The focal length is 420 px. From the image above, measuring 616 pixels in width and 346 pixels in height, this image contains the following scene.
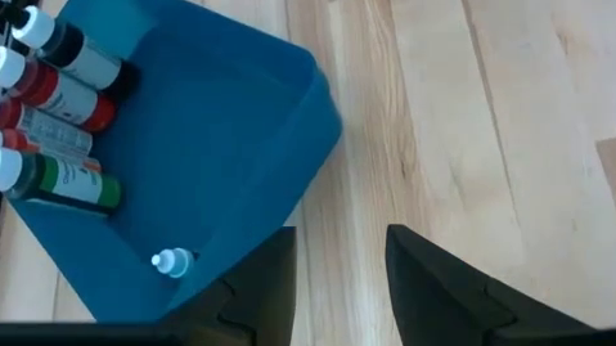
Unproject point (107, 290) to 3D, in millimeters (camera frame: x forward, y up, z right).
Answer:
(259, -73, -126)

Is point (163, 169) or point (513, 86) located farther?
point (163, 169)

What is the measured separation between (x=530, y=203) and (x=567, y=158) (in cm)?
3.0

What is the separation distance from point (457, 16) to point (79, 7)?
0.952 feet

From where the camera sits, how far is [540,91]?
0.228 meters

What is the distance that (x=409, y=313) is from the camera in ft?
0.288

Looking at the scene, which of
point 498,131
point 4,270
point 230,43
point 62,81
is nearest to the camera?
point 498,131

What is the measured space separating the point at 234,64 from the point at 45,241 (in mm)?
179

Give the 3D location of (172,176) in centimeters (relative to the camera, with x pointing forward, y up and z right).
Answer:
(32.0, -0.3, -10.4)

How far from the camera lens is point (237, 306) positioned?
0.064 meters

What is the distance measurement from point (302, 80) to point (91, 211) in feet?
0.624

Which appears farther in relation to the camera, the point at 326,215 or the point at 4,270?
the point at 4,270

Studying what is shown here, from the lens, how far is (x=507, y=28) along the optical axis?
246mm

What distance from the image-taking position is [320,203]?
264 millimetres

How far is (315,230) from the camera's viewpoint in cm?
26.0

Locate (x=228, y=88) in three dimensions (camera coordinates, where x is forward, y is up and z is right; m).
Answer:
(0.323, 0.066, -0.062)

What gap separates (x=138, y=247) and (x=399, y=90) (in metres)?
0.222

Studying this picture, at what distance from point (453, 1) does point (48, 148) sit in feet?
1.003

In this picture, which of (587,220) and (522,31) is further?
(522,31)

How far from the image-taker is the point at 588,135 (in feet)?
0.696

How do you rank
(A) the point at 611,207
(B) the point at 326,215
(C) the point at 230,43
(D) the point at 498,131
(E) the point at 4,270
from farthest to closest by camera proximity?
(E) the point at 4,270 > (C) the point at 230,43 > (B) the point at 326,215 > (D) the point at 498,131 > (A) the point at 611,207

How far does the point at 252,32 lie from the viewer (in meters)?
0.243

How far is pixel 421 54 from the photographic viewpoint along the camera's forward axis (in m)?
0.264
